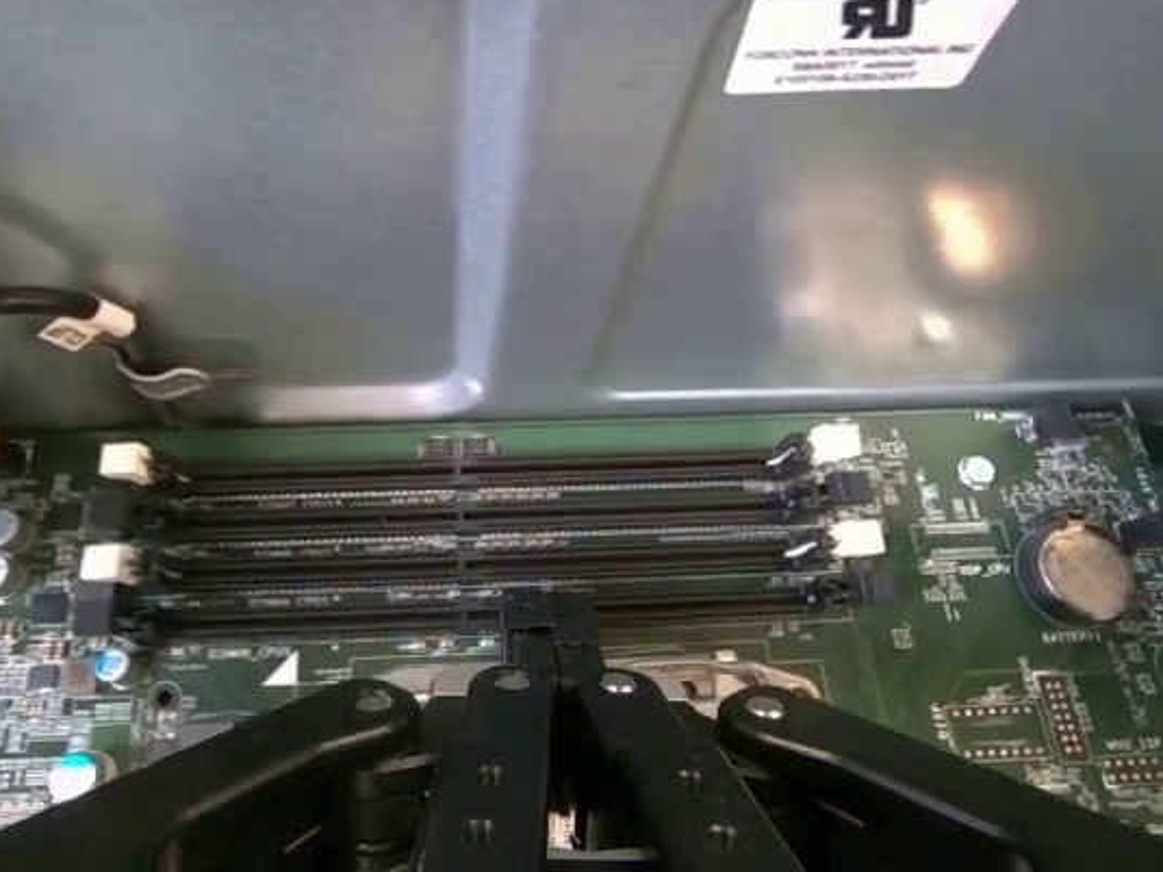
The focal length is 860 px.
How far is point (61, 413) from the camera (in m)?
0.18
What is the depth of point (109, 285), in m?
0.14
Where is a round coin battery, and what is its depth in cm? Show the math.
Pixel: (1072, 567)
Edges: (1075, 515), (1075, 623)
Apparent size = 623 − 515 = 108 px
Real size ≈ 2.3 cm
Depth = focal length × real size / apparent size = 860 × 2.3 / 108 = 18.3 cm
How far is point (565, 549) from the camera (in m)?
0.18
